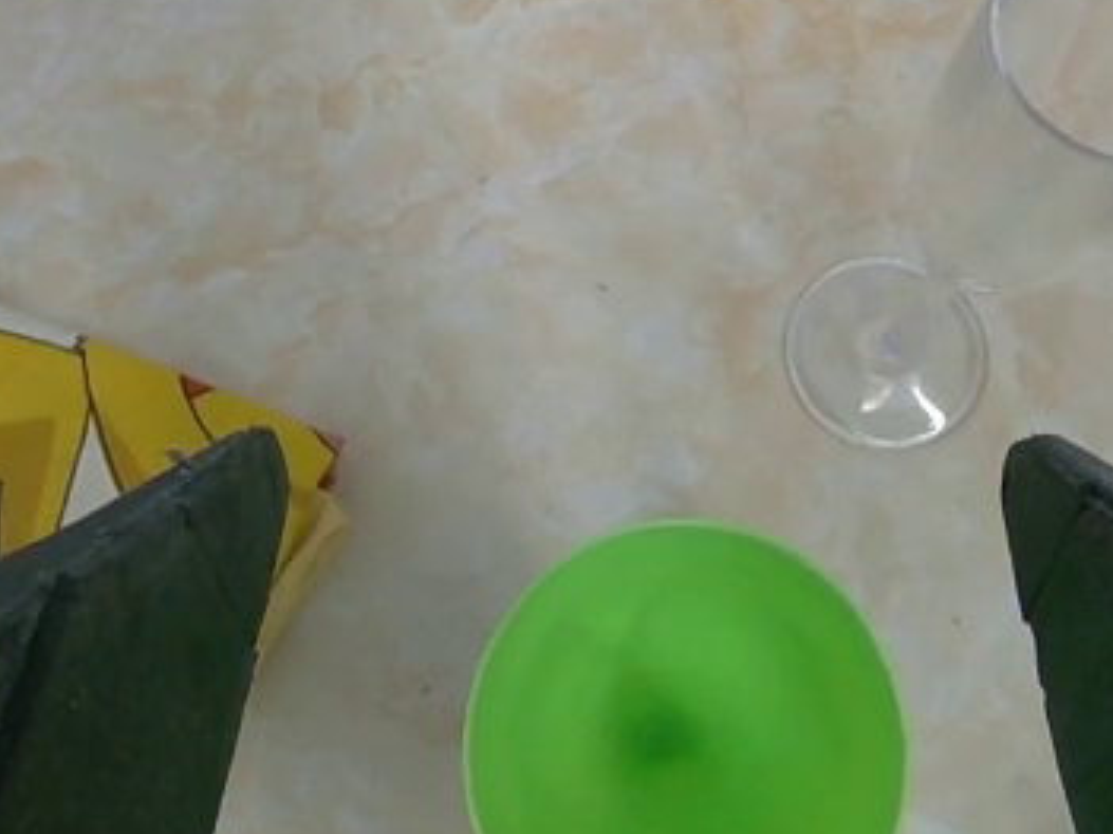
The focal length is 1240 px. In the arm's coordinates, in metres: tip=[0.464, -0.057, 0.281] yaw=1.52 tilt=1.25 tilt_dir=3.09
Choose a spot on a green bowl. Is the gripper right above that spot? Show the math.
Green bowl: pixel (680, 718)
Spot straight below the gripper: (657, 601)
Offset right in the picture ~ 0.004 m
Offset up in the picture ~ -0.021 m
Picture right, in the arm's axes = (cos(yaw), sin(yaw)) = (cos(1.52), sin(1.52)) = (0.051, 0.999)
Picture up, in the arm's axes = (-sin(yaw), cos(yaw)) = (-0.999, 0.051)
Move = offset right * picture right + offset up * picture up = 0.004 * (0.051, 0.999) + (-0.021) * (-0.999, 0.051) = (0.021, 0.003) m
Goal = tip + move = (0.464, -0.057) + (0.021, 0.003) = (0.485, -0.054) m
Length of the move = sqrt(0.021**2 + 0.003**2) = 0.021 m
Lined up (within 0.02 m)? 0.021 >= 0.02, so no
